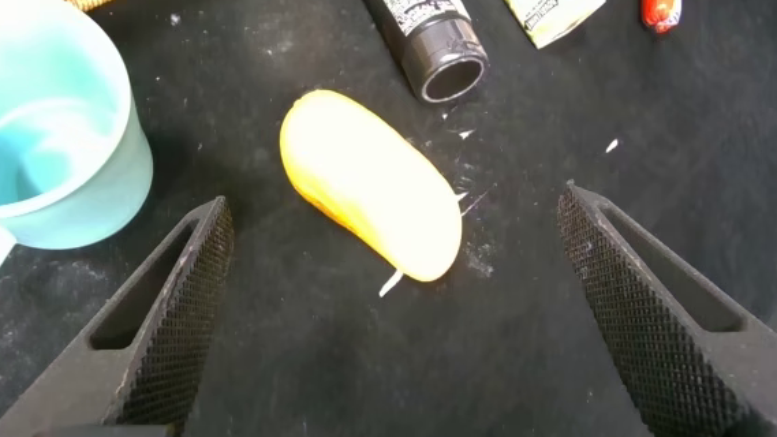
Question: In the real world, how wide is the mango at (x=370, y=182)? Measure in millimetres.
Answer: About 56 mm.

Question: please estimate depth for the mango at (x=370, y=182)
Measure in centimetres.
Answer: About 22 cm.

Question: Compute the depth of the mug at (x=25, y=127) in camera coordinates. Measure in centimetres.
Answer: About 21 cm.

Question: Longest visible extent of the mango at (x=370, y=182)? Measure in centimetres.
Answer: About 12 cm.

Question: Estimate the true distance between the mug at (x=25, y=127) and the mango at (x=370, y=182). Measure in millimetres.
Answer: About 167 mm.

